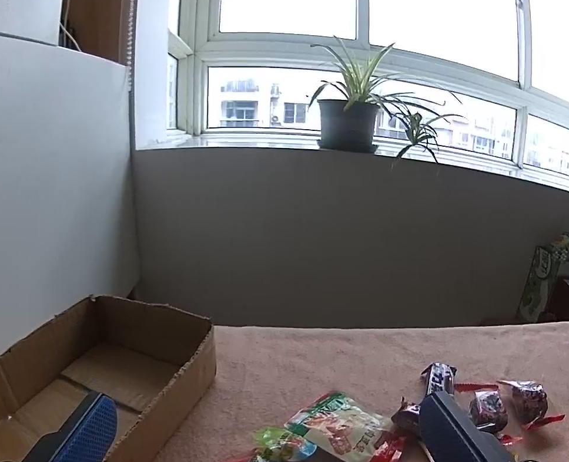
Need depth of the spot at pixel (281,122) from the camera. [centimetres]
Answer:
154.3 centimetres
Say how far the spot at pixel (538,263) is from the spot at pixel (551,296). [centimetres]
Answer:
10.7 centimetres
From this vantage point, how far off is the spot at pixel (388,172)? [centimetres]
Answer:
81.9 centimetres
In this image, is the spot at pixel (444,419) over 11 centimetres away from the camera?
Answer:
no
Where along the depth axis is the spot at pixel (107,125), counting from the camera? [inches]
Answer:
24.8 inches
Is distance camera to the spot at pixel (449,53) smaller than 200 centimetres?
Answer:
yes
